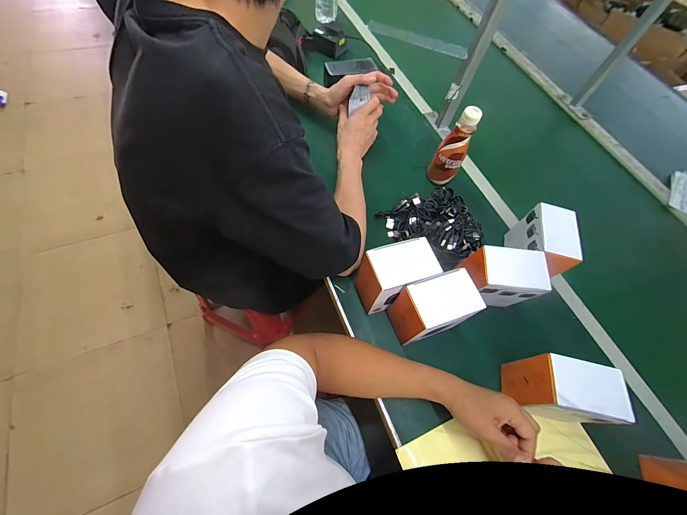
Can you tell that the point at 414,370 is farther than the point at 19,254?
No

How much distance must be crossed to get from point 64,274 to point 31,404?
0.48 metres

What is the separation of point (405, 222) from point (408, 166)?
0.18 metres

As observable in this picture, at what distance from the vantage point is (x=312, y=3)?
34.48 inches

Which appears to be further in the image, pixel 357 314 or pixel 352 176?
pixel 352 176

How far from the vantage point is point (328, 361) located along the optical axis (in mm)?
401

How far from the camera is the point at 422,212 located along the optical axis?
56.6 cm

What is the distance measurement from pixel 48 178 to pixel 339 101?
1476 mm

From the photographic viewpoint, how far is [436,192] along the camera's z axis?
2.060 feet

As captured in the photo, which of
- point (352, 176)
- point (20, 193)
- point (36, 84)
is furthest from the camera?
point (36, 84)

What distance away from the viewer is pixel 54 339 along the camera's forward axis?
1.06 metres

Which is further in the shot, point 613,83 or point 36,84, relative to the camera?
point 36,84

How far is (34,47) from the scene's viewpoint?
1.81 metres

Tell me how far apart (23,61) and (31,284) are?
1.50m

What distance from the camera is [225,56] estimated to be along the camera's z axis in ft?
1.00

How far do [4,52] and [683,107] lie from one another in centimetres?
320.9

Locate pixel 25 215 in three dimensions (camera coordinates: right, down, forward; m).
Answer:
(-1.379, -0.185, 1.277)

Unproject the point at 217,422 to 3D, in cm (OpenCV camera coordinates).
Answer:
(-8.6, 11.2, 20.0)

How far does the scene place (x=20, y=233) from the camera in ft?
4.14

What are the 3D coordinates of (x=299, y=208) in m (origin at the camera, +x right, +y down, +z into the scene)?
(-0.059, -0.066, 0.396)

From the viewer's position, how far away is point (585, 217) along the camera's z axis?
3.167 ft

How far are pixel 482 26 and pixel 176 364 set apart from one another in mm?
1314

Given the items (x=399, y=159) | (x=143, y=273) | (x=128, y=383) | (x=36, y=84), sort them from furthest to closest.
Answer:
1. (x=36, y=84)
2. (x=143, y=273)
3. (x=128, y=383)
4. (x=399, y=159)
